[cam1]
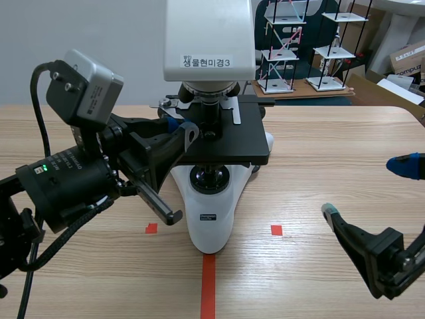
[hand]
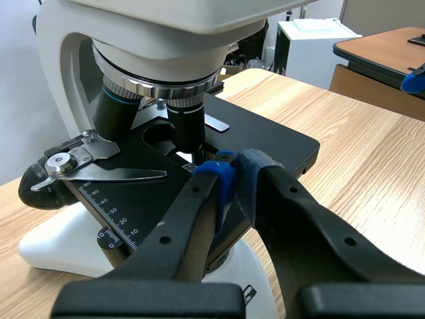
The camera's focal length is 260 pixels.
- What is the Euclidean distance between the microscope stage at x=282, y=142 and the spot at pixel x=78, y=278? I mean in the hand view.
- ~28.0 centimetres
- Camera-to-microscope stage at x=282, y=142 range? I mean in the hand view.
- ~18.1 centimetres
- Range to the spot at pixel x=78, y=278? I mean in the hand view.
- ~30.1 centimetres
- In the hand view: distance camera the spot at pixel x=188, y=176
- ~15.8 centimetres
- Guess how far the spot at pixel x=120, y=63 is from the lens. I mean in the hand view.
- ~12.4 centimetres
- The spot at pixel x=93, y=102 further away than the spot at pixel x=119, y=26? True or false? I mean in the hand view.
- true
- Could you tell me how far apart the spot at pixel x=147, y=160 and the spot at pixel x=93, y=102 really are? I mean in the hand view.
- ~8.0 centimetres
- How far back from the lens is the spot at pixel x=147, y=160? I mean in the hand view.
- ~16.9 centimetres
